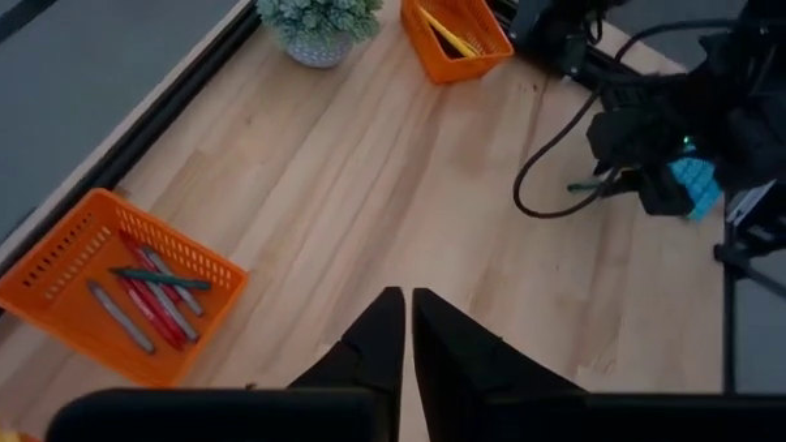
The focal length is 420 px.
How far off is the small green plant from the fingertips in each gripper direction? -> Left by 0.081 metres / up by 0.121 metres / forward by 0.408 metres
What lateral correction lines the TCP up with the crayon bin seen at [41, 291]? -> Left by 0.289 metres
How much further along its pointing direction must the tool tip go to reach the level of the crayon bin seen at [41, 291]? -> Around 0.214 metres
